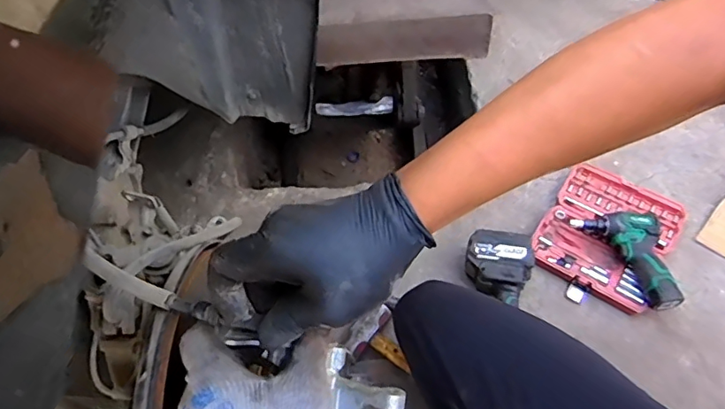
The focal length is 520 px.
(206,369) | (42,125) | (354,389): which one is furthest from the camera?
(42,125)

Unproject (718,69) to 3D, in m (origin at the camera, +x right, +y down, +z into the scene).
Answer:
(0.202, -0.077, 0.296)

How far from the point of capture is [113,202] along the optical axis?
2.216ft

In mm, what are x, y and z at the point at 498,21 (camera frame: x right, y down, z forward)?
(445, -599, 1708)

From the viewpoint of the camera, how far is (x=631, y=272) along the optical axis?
108.9 cm

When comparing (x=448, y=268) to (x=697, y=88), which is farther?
(x=448, y=268)

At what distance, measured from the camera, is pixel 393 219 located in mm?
348

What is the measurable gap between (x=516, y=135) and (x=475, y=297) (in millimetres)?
516

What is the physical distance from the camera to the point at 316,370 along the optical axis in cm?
37.9

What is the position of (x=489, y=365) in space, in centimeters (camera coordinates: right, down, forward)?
(17.6, 22.3, 72.3)

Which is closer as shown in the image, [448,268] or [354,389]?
[354,389]

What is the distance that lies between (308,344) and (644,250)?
91.1cm

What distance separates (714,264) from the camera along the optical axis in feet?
3.773

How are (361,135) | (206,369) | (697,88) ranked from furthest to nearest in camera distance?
1. (361,135)
2. (206,369)
3. (697,88)

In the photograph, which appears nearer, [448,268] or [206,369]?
[206,369]

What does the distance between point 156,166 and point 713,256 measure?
1.299 metres

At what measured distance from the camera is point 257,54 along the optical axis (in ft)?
2.244

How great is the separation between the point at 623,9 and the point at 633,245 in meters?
1.219

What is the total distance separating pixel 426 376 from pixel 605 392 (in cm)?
23.6

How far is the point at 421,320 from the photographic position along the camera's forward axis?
784mm

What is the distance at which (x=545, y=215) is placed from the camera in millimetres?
1171

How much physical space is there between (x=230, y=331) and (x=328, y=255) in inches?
5.05

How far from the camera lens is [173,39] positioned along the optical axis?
2.077 feet
